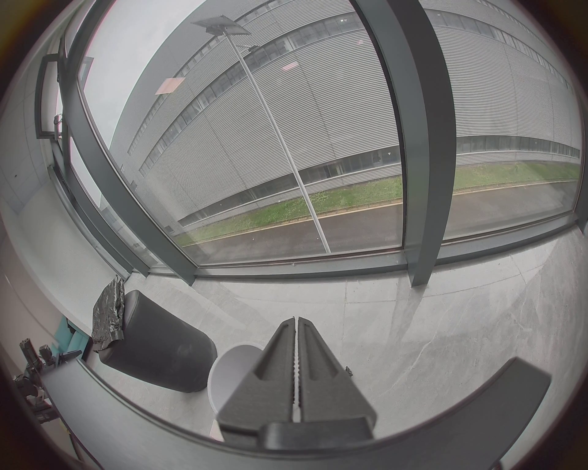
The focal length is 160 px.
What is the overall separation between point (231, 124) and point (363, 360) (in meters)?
0.871

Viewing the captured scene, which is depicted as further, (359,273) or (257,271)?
(257,271)

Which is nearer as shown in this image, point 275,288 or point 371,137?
point 371,137

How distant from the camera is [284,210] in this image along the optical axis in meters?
0.616

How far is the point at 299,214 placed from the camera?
61.3 centimetres

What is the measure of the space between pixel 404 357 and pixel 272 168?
74.8cm

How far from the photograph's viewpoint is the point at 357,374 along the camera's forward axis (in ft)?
1.252

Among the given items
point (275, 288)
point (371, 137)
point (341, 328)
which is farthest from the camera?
point (275, 288)

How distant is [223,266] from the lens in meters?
1.025

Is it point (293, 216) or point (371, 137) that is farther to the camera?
point (293, 216)

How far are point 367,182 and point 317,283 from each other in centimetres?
47.2

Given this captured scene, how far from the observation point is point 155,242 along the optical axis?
0.887m

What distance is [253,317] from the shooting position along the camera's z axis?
693 mm

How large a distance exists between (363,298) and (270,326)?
1.336 ft

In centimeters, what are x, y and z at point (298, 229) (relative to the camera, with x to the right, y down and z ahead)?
(1.6, -2.7, 66.9)

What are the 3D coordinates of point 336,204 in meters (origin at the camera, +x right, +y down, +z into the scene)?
(0.150, -0.110, 0.548)

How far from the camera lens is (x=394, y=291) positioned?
1.740 feet

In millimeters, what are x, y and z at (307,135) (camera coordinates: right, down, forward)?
(38, -291, 414)

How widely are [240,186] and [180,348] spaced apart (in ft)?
2.202

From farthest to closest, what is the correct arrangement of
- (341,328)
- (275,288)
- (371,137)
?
(275,288)
(341,328)
(371,137)

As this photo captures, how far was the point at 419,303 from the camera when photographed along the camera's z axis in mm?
452

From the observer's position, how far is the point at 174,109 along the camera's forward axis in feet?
1.313

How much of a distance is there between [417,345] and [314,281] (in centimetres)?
48.6
